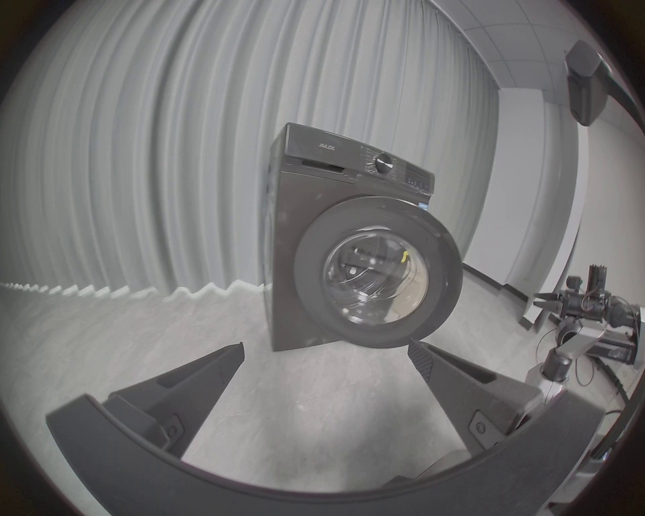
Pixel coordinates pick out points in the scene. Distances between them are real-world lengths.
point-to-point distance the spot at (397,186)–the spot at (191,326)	1083 mm.
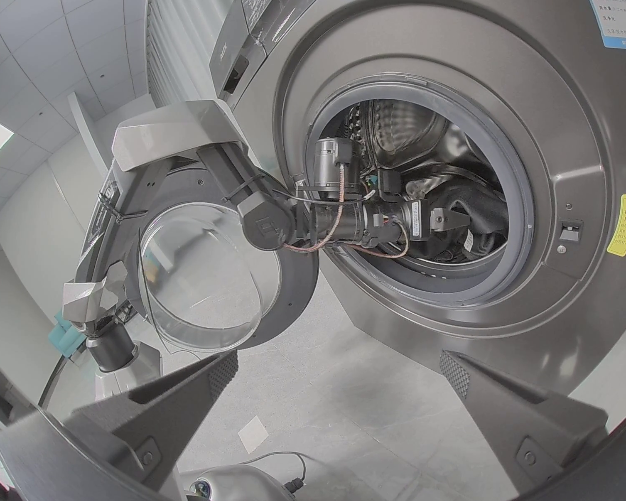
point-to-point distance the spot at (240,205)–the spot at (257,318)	316 mm.
